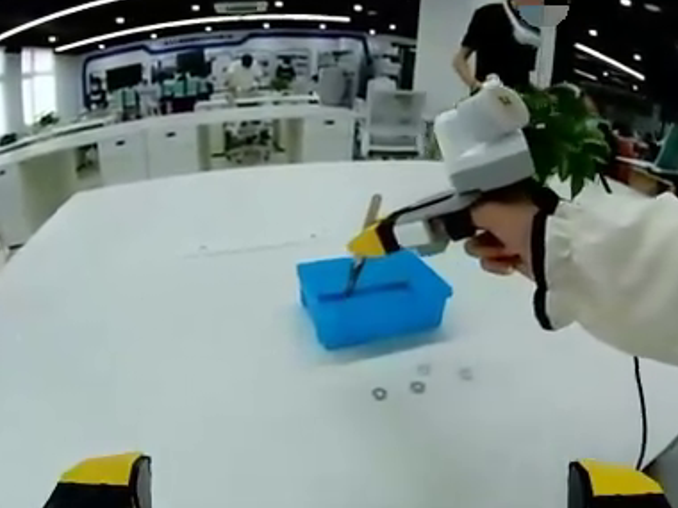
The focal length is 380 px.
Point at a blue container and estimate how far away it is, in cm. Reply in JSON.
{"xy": [388, 287], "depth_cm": 52.9}
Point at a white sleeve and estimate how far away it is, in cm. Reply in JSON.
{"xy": [637, 280], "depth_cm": 20.1}
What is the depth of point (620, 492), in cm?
7.3
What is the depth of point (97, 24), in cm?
371.6
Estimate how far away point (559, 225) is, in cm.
24.4
